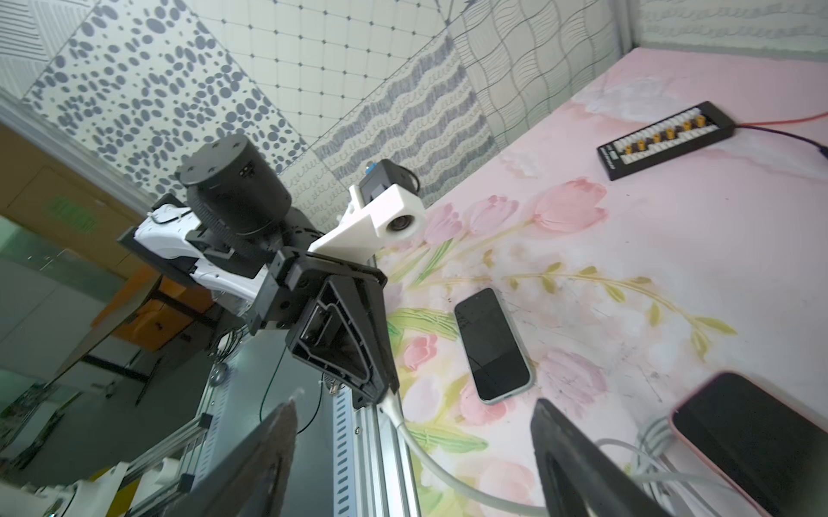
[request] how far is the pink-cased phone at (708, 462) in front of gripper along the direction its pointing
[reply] 75mm
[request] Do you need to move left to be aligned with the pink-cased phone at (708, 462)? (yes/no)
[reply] no
